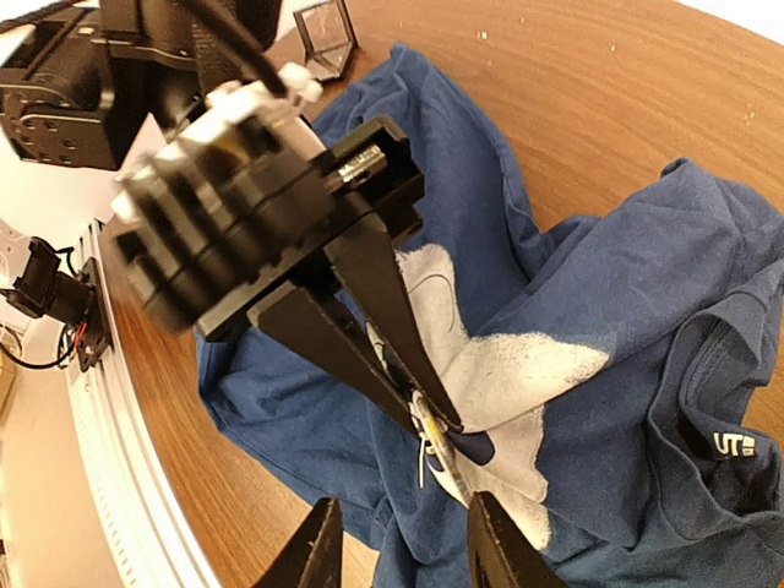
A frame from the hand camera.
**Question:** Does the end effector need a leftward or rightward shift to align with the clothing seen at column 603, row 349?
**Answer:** right

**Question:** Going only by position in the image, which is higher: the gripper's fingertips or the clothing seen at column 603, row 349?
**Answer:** the clothing seen at column 603, row 349

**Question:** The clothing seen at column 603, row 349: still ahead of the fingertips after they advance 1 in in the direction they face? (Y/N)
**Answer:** Y

